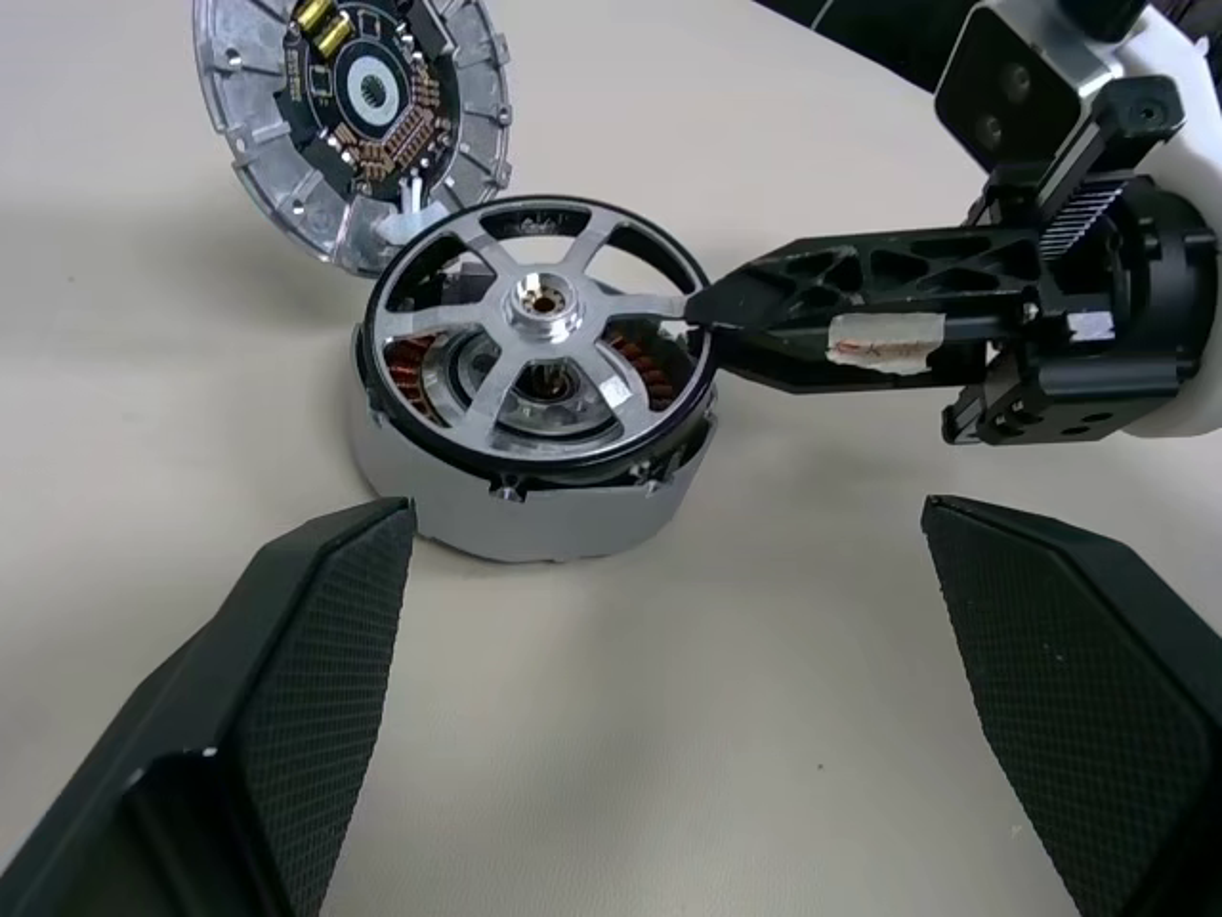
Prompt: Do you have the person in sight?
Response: nope

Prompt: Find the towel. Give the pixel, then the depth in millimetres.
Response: I can't tell, because I don't see any towel.

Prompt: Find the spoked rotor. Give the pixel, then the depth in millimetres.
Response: 541,327, 171 millimeters

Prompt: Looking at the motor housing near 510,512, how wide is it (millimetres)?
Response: 81 millimeters

